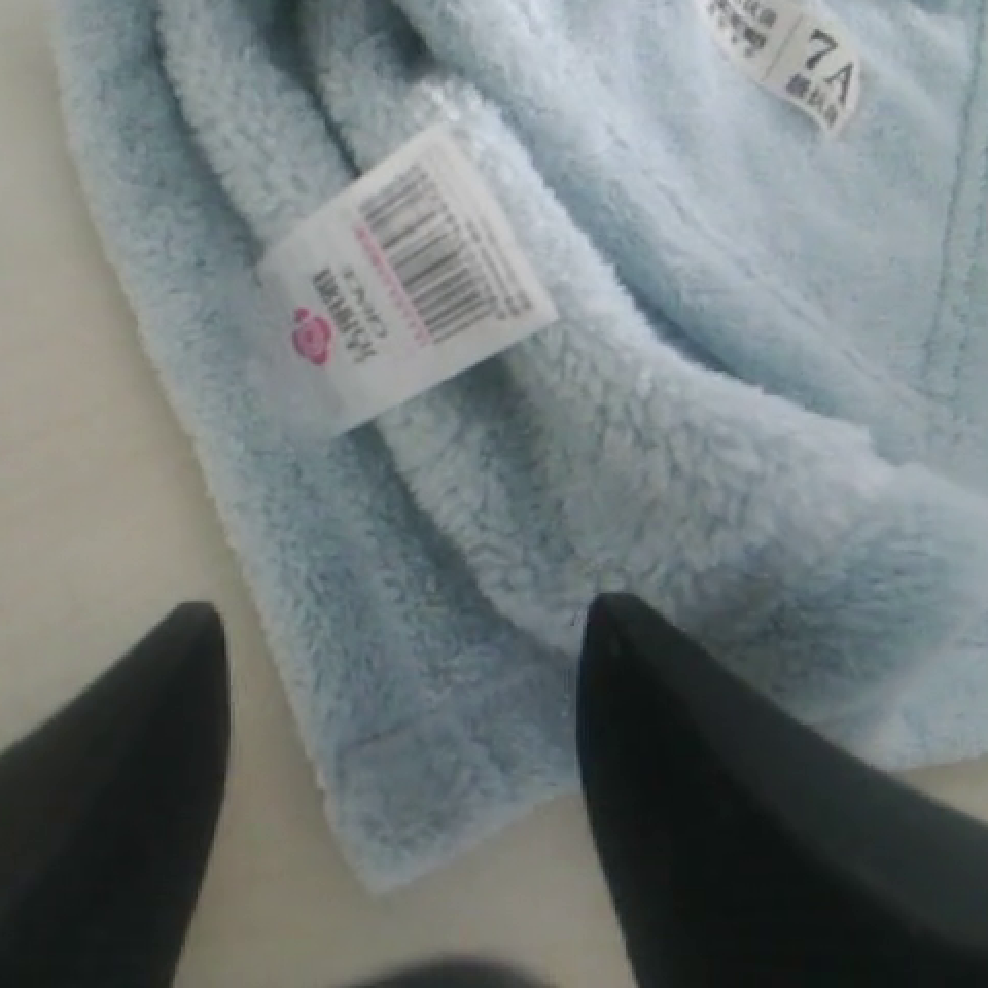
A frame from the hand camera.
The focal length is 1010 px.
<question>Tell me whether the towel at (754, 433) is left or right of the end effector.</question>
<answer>Right, no doubt.</answer>
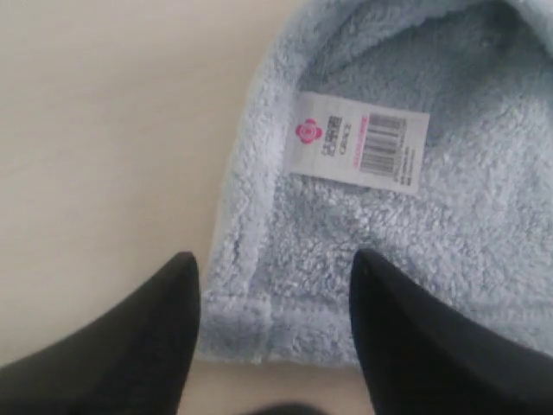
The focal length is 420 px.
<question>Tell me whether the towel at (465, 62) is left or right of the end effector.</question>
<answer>Right, no doubt.</answer>
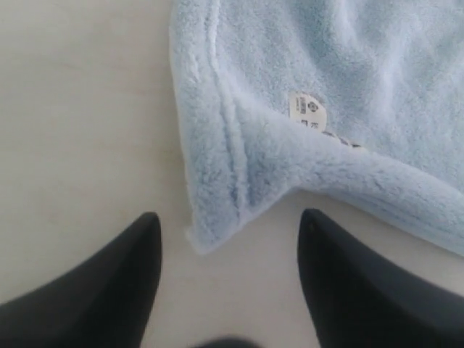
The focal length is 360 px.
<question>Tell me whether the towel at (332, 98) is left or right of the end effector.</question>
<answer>Right, no doubt.</answer>
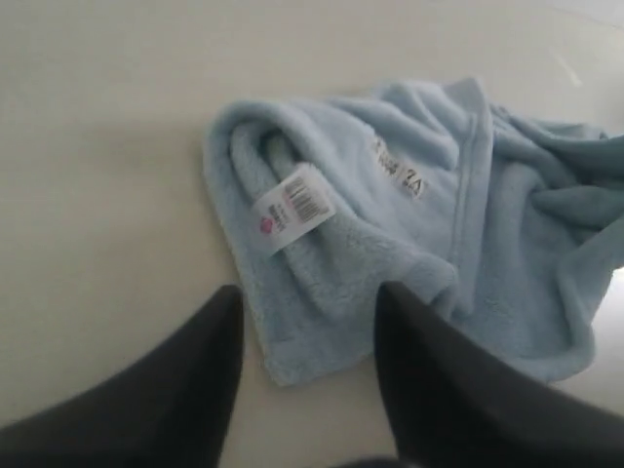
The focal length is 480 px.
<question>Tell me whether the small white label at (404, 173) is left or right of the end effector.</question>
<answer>Right, no doubt.</answer>
